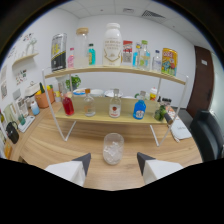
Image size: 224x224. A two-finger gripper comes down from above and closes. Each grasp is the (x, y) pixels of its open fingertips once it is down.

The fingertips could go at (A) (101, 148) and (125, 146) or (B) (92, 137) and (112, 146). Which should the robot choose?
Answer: A

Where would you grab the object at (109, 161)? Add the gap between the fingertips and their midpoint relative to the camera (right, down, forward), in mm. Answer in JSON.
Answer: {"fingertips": [[100, 144], [126, 146]], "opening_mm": 85, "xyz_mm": [5, 107, 266]}

